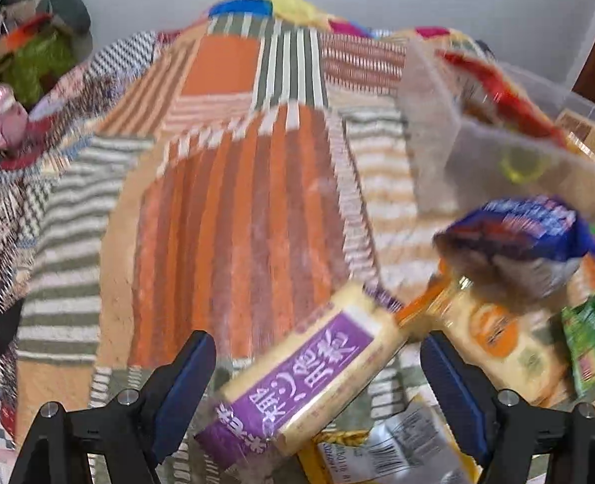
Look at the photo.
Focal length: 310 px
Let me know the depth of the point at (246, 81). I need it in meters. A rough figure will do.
About 0.42 m.
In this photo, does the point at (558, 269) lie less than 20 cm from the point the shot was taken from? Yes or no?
Yes
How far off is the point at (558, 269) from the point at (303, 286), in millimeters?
I get 142 mm.
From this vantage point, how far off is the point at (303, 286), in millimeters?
Around 177 mm.
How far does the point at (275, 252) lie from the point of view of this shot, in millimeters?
Around 187 mm.
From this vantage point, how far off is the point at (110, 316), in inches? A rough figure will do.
Around 8 in.
